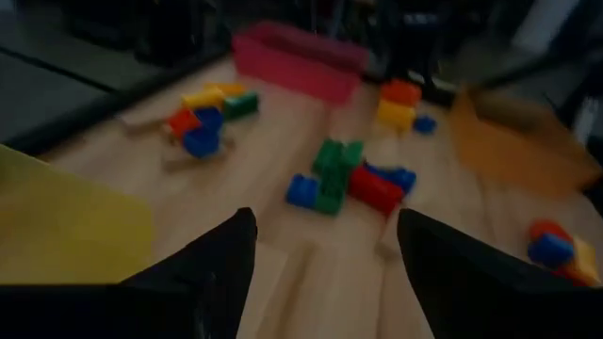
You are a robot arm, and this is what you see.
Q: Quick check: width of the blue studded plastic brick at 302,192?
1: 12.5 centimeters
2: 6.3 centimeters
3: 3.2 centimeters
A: 3
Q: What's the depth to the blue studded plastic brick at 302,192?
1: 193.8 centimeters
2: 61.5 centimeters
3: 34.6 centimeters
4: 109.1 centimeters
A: 3
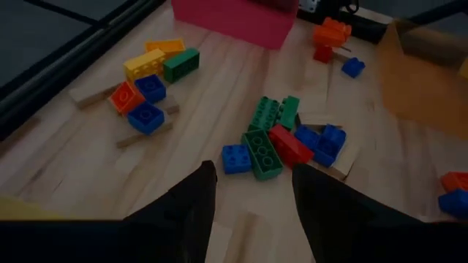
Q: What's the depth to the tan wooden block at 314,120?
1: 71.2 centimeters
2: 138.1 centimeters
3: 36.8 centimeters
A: 3
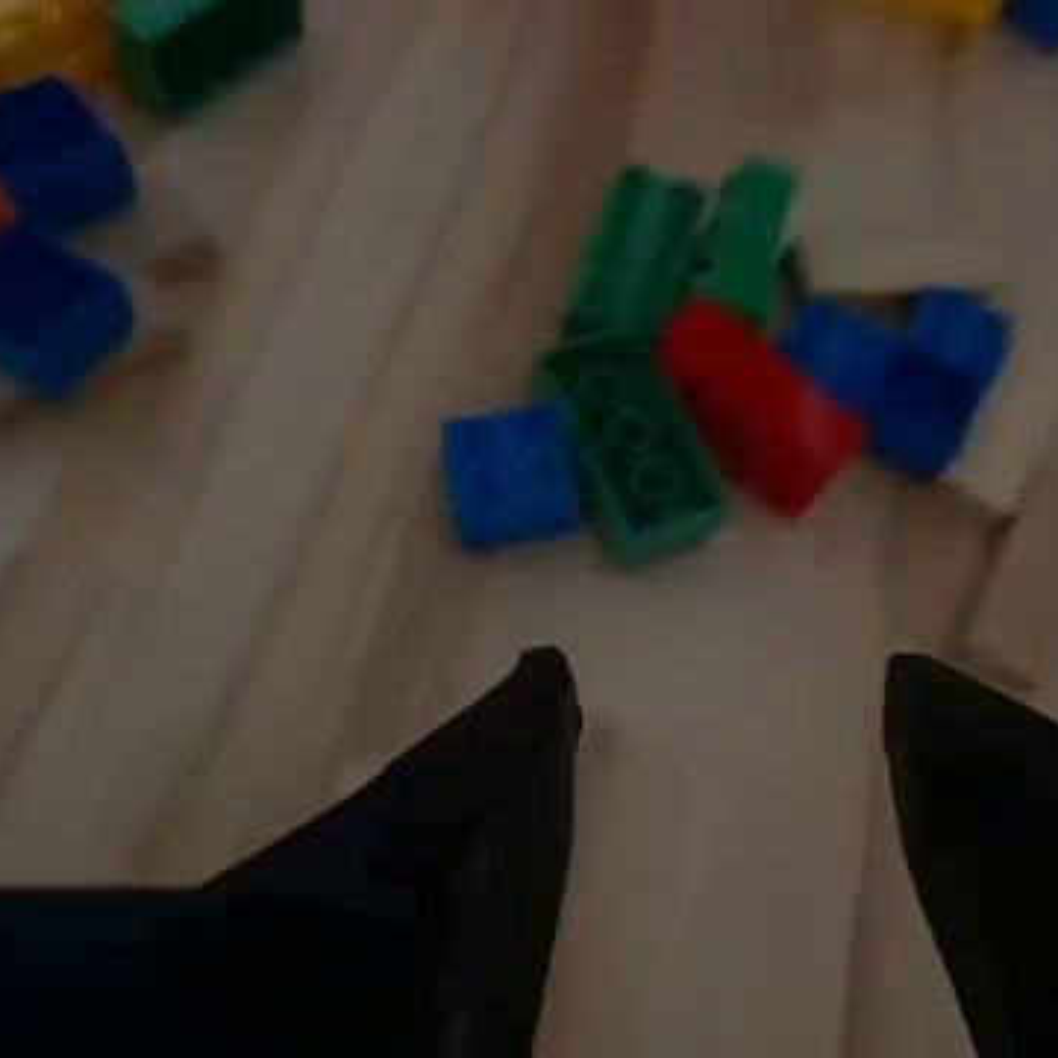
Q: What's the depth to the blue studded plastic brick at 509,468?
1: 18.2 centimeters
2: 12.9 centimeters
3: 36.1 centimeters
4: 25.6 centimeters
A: 4
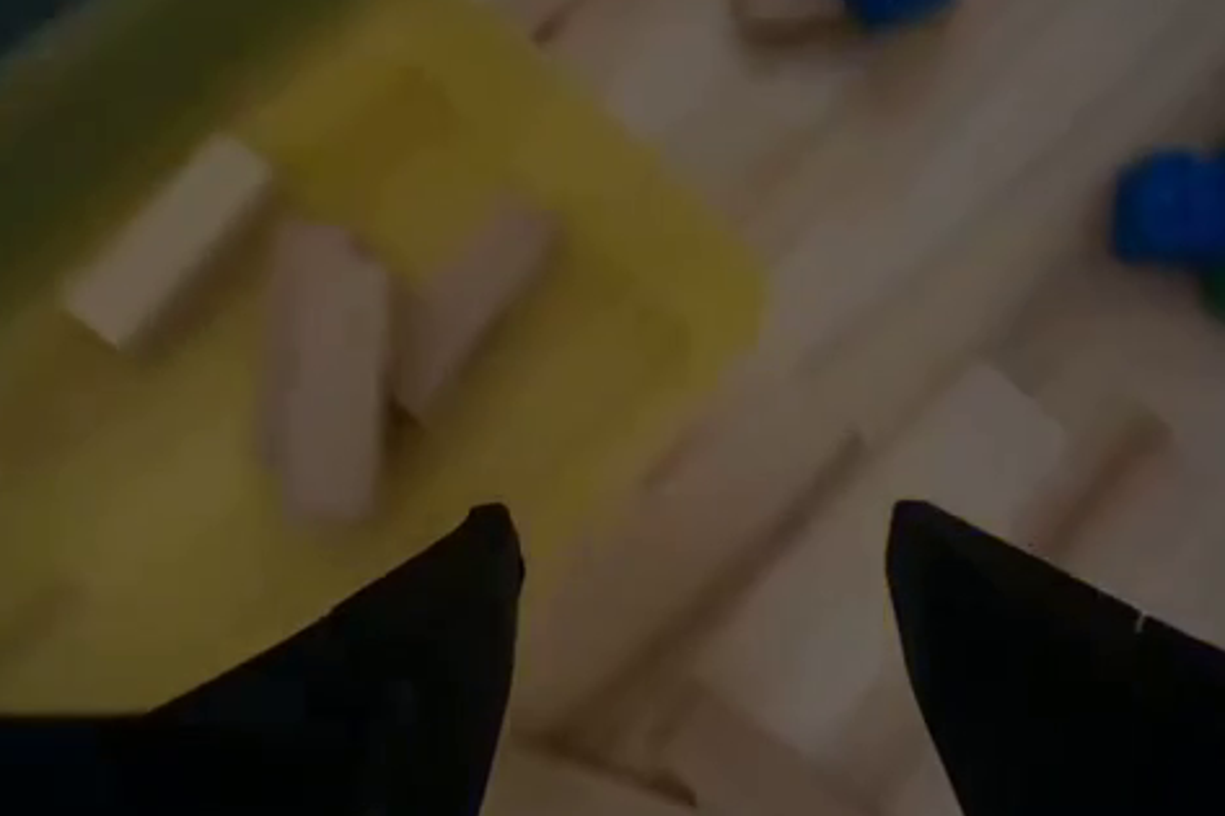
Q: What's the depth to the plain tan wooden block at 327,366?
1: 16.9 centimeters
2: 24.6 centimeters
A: 2
